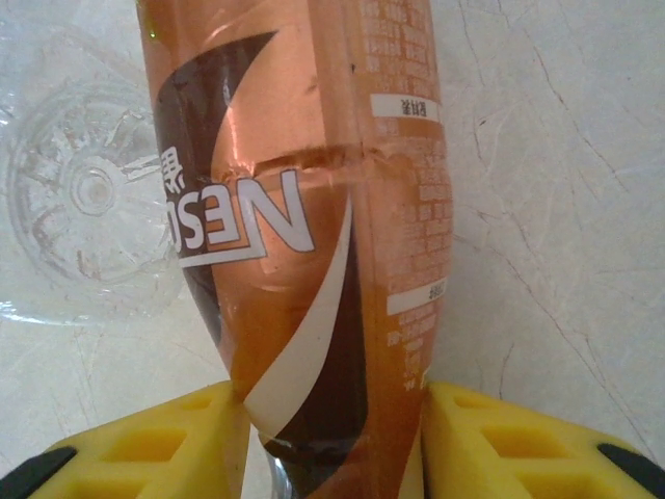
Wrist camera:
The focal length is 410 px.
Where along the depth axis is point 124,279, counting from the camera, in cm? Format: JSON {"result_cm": 13.4}
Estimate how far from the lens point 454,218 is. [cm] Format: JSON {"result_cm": 11.0}
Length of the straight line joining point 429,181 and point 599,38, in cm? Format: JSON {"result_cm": 7.6}
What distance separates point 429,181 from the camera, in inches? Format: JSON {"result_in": 2.7}
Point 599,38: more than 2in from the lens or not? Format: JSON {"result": true}
